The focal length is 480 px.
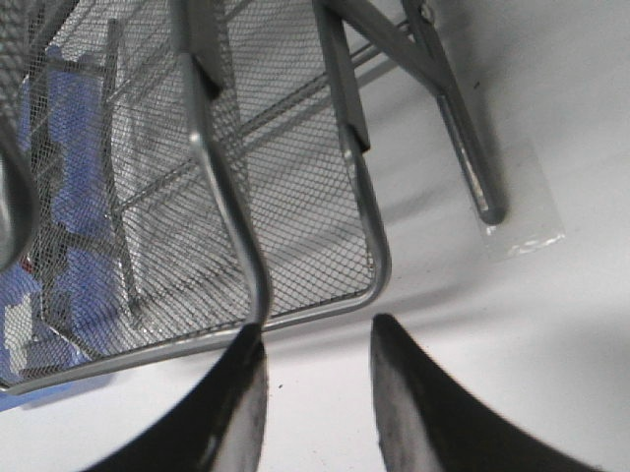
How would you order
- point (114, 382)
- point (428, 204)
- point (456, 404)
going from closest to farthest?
1. point (456, 404)
2. point (428, 204)
3. point (114, 382)

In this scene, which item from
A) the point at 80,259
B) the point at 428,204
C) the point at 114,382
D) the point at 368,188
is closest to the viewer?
the point at 368,188

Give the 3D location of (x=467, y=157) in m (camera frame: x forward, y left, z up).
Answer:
(0.196, -0.063, 0.027)

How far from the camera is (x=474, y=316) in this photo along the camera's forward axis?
19.8 cm

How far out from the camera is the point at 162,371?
14.00 inches

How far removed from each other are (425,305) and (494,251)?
0.126ft

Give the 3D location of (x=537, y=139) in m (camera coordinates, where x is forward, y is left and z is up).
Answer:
(0.188, -0.087, 0.033)

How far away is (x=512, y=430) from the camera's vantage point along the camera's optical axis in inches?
2.64

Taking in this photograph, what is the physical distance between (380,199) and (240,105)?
118mm

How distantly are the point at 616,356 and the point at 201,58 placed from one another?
0.528ft

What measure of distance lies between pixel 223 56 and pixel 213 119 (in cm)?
1.9

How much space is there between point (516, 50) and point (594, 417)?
0.459ft

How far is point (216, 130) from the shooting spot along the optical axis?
11.4 centimetres

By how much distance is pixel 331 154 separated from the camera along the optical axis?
25.0 centimetres

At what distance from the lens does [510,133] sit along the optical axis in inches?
7.68

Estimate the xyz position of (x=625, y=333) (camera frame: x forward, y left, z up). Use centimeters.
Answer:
(16.3, -10.5, -3.6)

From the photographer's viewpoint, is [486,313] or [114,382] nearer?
[486,313]

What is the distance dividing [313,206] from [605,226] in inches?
5.33

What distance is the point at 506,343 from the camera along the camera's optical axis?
18.9cm

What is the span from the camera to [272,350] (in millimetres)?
275

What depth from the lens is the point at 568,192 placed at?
0.179 m

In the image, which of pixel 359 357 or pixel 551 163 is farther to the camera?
pixel 359 357

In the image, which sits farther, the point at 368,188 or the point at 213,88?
the point at 368,188
